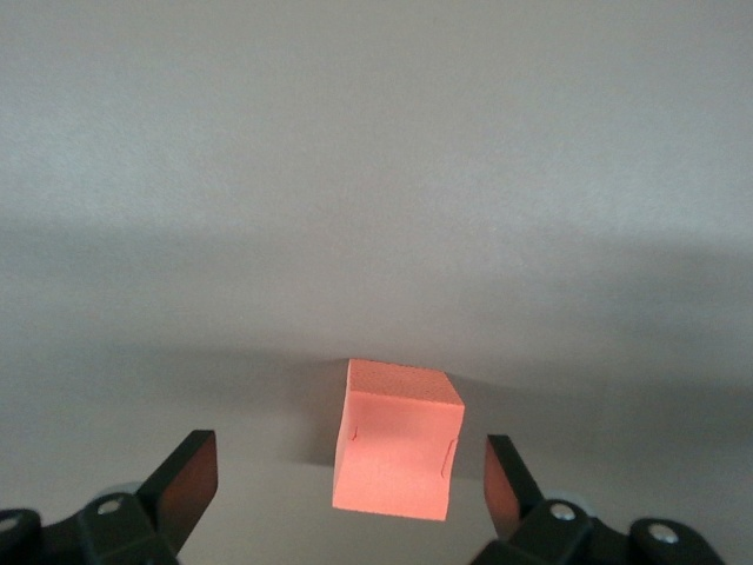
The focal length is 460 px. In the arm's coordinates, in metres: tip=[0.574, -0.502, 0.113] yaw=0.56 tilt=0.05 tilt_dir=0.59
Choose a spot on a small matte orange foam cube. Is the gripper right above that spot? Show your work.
Small matte orange foam cube: pixel (397, 439)
Spot straight below the gripper: (352, 412)
Error right in the image ≈ 0.021 m
Error up in the image ≈ -0.014 m
Image right, in the arm's axes = (cos(yaw), sin(yaw)) = (cos(0.56), sin(0.56)) = (0.847, 0.531)
Image up, in the arm's axes = (-sin(yaw), cos(yaw)) = (-0.531, 0.847)
Move = error right * image right + error up * image up = 0.021 * (0.847, 0.531) + (-0.014) * (-0.531, 0.847) = (0.025, -0.001) m
Target = tip + move = (0.574, -0.502) + (0.025, -0.001) = (0.599, -0.503) m
Length of the move = sqrt(0.025^2 + (-0.001)^2) = 0.025 m
Lined up (within 0.02 m)? 0.025 >= 0.02, so no
